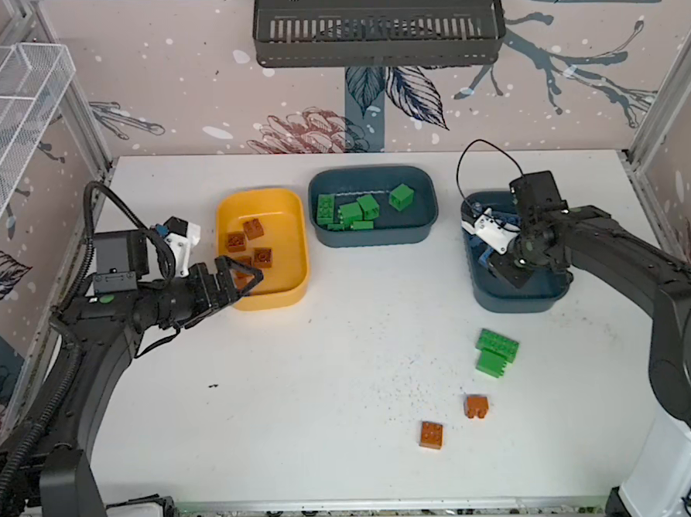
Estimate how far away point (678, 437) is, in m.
0.547
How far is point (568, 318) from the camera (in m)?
0.991
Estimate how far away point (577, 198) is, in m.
1.181
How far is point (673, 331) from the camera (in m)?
0.514
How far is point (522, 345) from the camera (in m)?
0.956
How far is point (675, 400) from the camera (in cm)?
52.8
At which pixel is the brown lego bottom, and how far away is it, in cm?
(432, 434), 84.0 cm
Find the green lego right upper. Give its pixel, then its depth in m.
(496, 343), 0.942 m
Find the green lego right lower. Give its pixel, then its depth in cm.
(490, 363), 92.6 cm
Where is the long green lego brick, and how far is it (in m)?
(326, 202), 1.144 m
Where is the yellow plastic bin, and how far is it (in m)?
(265, 229), 1.109 m
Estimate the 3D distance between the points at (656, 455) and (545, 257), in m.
0.282
